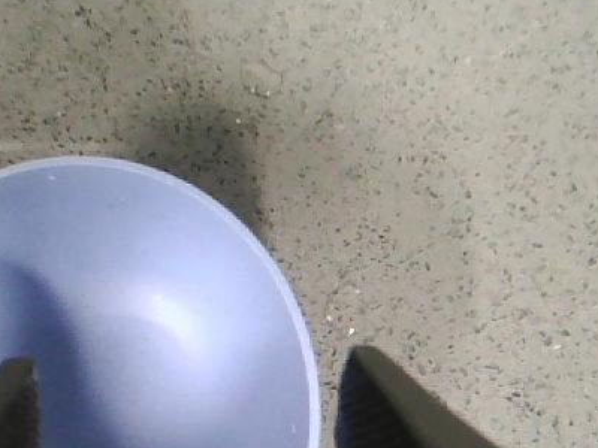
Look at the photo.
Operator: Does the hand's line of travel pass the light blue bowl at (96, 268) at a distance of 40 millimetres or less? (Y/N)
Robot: N
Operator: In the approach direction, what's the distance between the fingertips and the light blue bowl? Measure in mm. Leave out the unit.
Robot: 158
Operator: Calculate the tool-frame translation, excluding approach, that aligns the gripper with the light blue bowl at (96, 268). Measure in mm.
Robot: left: 36, down: 50
